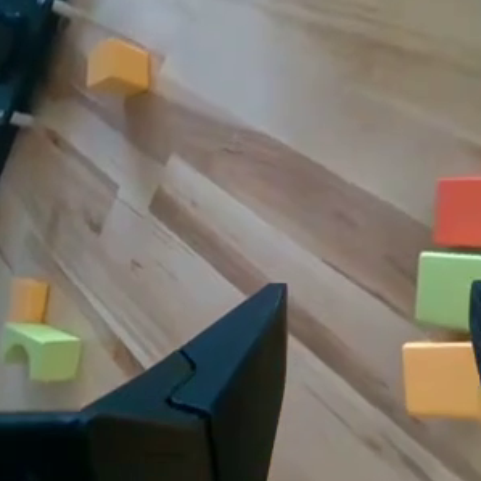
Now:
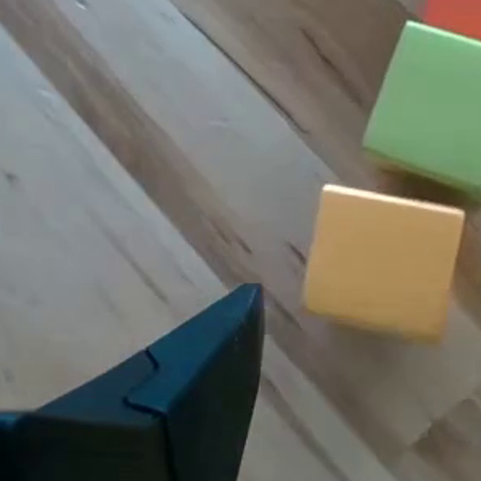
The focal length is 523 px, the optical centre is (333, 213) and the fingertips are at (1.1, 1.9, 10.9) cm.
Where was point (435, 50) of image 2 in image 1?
[435, 265]
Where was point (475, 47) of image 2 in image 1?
[453, 259]
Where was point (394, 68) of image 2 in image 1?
[419, 278]
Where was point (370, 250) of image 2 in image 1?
[434, 373]
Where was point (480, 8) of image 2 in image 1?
[460, 229]
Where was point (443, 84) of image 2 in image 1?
[444, 280]
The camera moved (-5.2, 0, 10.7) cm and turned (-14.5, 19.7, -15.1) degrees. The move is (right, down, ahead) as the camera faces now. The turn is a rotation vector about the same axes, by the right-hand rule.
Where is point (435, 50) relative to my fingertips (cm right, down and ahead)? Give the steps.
Match in image 1: (435, 265)
Lens distortion: small
Corrected for the turn = (435, 265) rotated by (14.5, -19.7, 15.1) degrees = (255, 133)
Shift in x = 255 - 435 = -180 px
Pixels from centre = 255 - 333 = -78 px
Depth = (focal length * move right - pixels from centre * move ahead) / shift = (523 * (-5.2) - (-78) * 10.7) / (-180) = (-2719.6 - (-834.6)) / (-180) = -1885 / (-180) = 10.5 cm
Right of the camera = (x - centre x) * depth / focal length = (435 - 333) * 10.5 / 523 = 2.0 cm
Down from the camera = (y - centre y) * depth / focal length = (50 - 213) * 10.5 / 523 = -3.3 cm
From the fingertips = (right, down, depth) - fingertips = (2.0, -3.3, 10.5) - (1.1, 1.9, 10.9) = (0.9, -5.2, -0.4) cm
If I closed now, would that point be between the fingertips? no
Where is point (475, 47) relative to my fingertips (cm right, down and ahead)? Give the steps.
Match in image 1: (453, 259)
Lens distortion: small
Corrected for the turn = (453, 259) rotated by (14.5, -19.7, 15.1) degrees = (274, 132)
Shift in x = 274 - 475 = -201 px
Pixels from centre = 274 - 333 = -59 px
Depth = (focal length * move right - pixels from centre * move ahead) / shift = (523 * (-5.2) - (-59) * 10.7) / (-201) = (-2719.6 - (-631.3)) / (-201) = -2088.3 / (-201) = 10.4 cm
Right of the camera = (x - centre x) * depth / focal length = (475 - 333) * 10.4 / 523 = 2.8 cm
Down from the camera = (y - centre y) * depth / focal length = (47 - 213) * 10.4 / 523 = -3.3 cm
From the fingertips = (right, down, depth) - fingertips = (2.8, -3.3, 10.4) - (1.1, 1.9, 10.9) = (1.7, -5.2, -0.5) cm
If I closed now, would that point be between the fingertips? no
